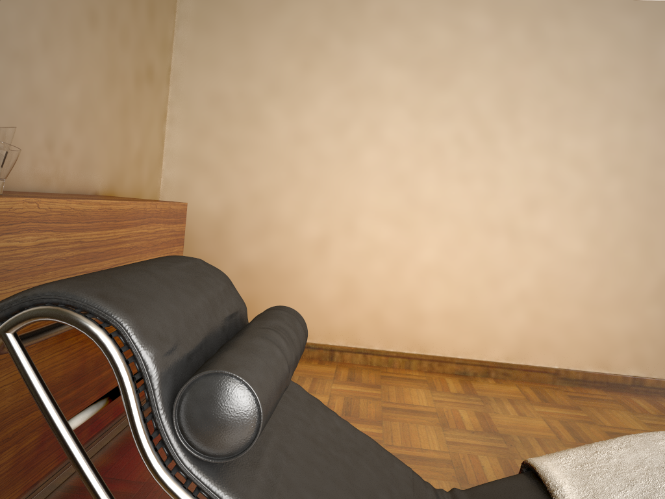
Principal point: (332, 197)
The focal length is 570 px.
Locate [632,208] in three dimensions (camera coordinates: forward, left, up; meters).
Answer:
(3.38, -1.77, -0.07)

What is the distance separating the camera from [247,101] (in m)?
3.55

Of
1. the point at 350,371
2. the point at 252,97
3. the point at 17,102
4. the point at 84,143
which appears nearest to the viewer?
the point at 17,102

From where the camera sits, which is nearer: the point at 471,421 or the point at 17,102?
the point at 17,102

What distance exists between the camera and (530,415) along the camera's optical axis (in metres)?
2.81

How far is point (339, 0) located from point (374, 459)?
2905 mm

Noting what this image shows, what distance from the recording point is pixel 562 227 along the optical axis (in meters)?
3.41

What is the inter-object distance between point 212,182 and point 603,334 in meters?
2.52

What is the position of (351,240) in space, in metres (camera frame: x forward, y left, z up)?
(3.49, -0.12, -0.26)

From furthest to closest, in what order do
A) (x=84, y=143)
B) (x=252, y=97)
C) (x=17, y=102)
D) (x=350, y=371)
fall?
(x=252, y=97)
(x=350, y=371)
(x=84, y=143)
(x=17, y=102)

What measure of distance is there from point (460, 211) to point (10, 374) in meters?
2.57

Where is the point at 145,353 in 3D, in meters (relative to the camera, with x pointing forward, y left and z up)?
(0.81, 0.27, -0.22)

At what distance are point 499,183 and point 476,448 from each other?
161cm

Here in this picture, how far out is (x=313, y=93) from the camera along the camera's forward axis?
3.52 m

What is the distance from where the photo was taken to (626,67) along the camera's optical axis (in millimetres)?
3398

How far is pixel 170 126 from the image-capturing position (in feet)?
11.8

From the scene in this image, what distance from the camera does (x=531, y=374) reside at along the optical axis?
3400mm

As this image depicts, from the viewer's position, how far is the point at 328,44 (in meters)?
3.52

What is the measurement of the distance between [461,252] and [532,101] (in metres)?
1.00

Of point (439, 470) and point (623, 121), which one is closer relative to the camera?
point (439, 470)

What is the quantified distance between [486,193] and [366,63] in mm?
1069

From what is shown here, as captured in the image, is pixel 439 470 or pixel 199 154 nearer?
pixel 439 470

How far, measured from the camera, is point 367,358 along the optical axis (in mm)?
3468
